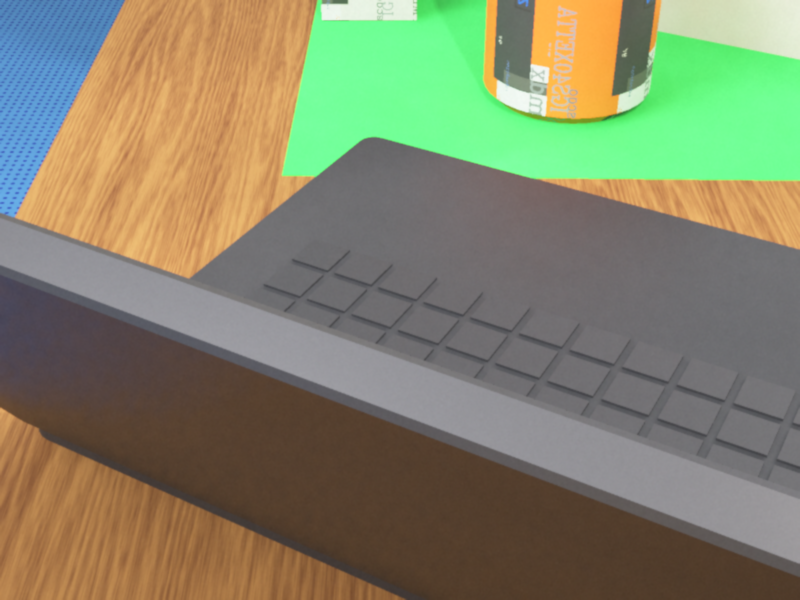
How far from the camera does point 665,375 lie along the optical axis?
0.389m

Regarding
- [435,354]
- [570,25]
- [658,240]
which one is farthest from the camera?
[570,25]

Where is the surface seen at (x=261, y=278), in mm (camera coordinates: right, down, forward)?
(-52, -8, 437)

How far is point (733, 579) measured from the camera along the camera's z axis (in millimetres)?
125

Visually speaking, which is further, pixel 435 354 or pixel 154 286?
pixel 435 354

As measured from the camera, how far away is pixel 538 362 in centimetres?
39.4

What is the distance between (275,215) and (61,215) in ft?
0.317

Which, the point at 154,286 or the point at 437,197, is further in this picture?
the point at 437,197

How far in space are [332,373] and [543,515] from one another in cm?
3.1

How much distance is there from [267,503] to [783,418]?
18.2 cm

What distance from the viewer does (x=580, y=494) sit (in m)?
0.121

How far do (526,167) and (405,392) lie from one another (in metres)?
0.409

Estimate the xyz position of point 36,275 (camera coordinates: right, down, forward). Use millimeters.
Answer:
(-47, -3, 150)

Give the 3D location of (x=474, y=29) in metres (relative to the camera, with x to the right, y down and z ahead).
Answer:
(0.042, -0.152, 0.655)

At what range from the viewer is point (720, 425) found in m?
0.370

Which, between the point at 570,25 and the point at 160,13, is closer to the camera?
the point at 570,25

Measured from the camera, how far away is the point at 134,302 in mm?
144

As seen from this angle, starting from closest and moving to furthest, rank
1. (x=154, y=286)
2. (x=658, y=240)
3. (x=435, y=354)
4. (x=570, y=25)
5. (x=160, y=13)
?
(x=154, y=286), (x=435, y=354), (x=658, y=240), (x=570, y=25), (x=160, y=13)

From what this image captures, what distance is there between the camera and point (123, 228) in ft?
1.602

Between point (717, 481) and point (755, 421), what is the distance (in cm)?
26.7

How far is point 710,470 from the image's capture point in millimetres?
117

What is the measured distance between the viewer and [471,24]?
2.169 feet

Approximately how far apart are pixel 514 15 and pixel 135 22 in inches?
9.50
